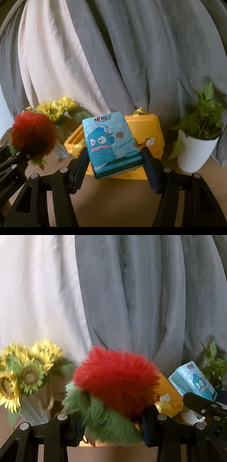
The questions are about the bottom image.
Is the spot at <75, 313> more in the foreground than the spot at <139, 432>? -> no
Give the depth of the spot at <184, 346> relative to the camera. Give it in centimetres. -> Close to 47.5 cm.
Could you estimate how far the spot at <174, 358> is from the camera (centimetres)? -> About 40.7 cm from the camera.
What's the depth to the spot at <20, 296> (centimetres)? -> Around 33.3 cm.
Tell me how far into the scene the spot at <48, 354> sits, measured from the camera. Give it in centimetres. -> Roughly 31.6 cm from the viewpoint.
